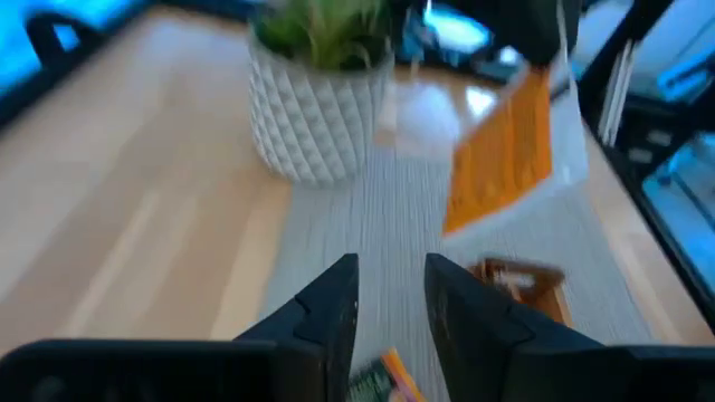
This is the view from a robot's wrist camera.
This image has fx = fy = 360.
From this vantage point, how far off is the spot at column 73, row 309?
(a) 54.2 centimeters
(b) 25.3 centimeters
b
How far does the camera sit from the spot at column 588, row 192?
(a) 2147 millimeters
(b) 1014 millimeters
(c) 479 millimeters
c
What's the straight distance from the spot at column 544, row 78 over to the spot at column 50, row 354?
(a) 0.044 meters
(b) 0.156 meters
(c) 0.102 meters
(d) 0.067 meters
b
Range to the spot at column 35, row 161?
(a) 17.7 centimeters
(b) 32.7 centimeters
b
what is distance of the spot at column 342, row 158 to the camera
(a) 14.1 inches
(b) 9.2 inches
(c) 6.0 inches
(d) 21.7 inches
a
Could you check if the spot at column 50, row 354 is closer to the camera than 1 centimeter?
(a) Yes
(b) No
b
